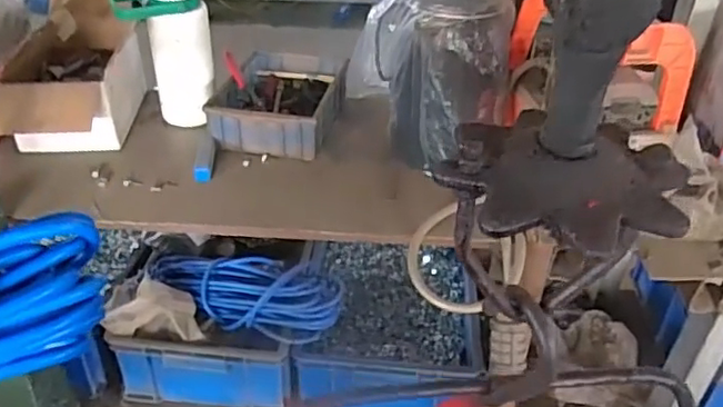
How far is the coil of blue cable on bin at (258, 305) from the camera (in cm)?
110.7
